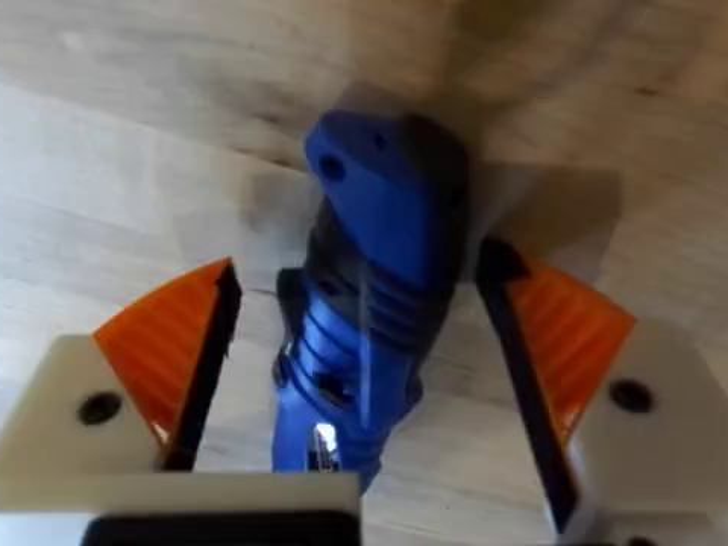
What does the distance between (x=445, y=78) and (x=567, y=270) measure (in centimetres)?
8.2

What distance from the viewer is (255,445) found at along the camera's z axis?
0.985 ft

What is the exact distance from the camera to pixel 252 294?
226mm

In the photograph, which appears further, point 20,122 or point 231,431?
point 231,431

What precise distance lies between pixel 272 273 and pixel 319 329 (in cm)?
3.6

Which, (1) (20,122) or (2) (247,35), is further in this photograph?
(1) (20,122)

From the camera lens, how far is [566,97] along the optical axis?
15.6 centimetres

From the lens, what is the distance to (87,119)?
0.18 meters

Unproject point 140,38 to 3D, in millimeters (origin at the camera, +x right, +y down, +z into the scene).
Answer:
(-67, -71, 164)

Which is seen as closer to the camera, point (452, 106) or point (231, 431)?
point (452, 106)

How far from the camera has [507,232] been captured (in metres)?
0.19

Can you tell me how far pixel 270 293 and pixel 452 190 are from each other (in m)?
0.09

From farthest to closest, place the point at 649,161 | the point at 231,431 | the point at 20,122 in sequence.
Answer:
the point at 231,431
the point at 20,122
the point at 649,161

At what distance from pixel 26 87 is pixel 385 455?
229 mm

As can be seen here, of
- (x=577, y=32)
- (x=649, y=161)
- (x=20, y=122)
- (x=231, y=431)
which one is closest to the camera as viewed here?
(x=577, y=32)

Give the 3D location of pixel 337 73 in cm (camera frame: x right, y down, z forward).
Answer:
(-0.8, -5.8, 16.1)

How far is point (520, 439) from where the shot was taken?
0.886ft

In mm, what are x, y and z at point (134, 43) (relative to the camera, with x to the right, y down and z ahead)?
(-70, -70, 166)

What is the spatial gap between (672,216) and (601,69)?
5.7 centimetres

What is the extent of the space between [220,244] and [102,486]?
0.12m

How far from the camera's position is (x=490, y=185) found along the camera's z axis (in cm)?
17.6

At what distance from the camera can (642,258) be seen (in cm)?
19.0

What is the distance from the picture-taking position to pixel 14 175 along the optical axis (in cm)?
20.2
